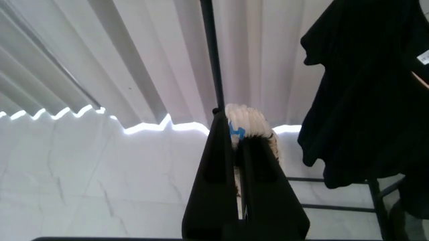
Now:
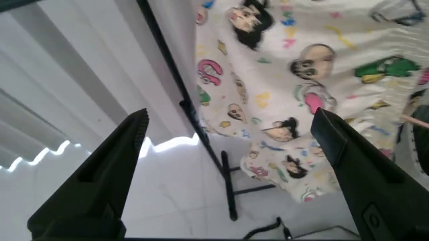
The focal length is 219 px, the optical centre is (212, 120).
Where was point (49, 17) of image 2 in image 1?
out of view
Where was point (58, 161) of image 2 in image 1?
[78, 122]
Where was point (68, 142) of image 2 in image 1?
[90, 106]
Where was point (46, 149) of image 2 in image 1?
[67, 109]
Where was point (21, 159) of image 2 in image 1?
[44, 111]
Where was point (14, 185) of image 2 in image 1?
[32, 136]
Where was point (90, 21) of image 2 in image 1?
out of view
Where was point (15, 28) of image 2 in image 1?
out of view
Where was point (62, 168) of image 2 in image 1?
[78, 131]
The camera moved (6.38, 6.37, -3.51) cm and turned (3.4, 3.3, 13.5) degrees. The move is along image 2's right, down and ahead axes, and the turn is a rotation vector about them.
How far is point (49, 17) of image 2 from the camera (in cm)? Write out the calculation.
Match in image 1: out of view, so can't triangulate
Depth ≈ 81.4 cm
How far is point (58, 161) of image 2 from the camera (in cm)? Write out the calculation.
Match in image 1: (78, 122)
Lens distortion: small
Corrected for the turn = (78, 122) rotated by (-3.4, -3.3, -13.5) degrees = (65, 169)
Parallax in y = 169 − 161 = 8 px, too small to triangulate
Depth ≈ 154.0 cm
